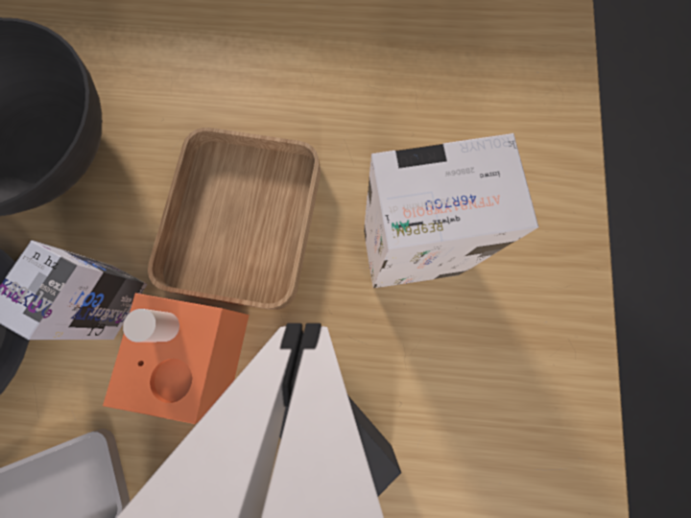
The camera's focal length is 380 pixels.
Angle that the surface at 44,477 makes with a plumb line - 90°
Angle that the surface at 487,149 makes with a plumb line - 90°
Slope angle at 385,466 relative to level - 0°
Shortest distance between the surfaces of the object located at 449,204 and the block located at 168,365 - 5 inches
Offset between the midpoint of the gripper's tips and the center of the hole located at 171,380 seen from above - 5 inches
